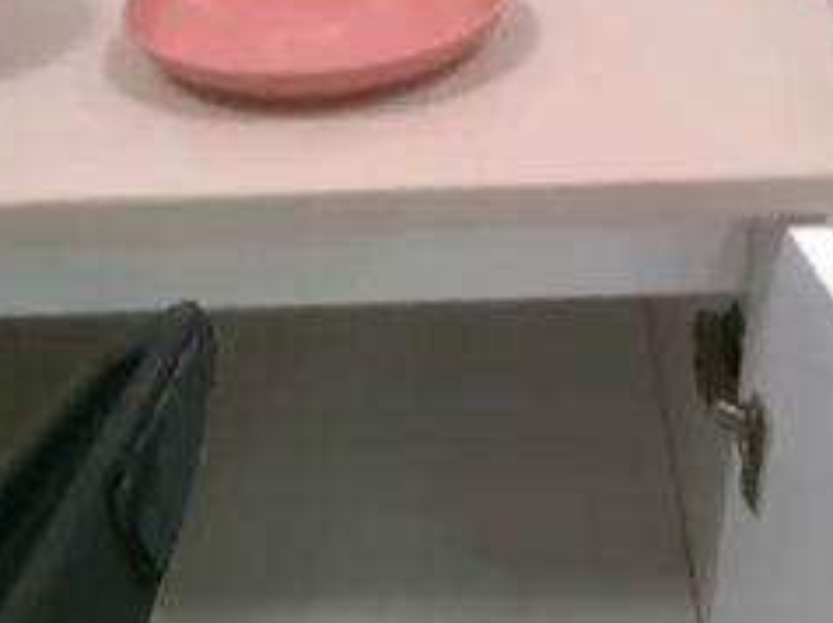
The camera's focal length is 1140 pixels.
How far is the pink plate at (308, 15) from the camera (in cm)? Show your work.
Actual size ≈ 16.3 cm
Edges: (127, 15), (498, 15)
Size in pixels = 498 − 127 = 371 px
Depth = focal length × actual size / size in pixels = 1140 × 16.3 / 371 = 50.1 cm
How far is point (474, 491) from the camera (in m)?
0.780
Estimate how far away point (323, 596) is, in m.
0.717
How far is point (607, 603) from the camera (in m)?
0.711
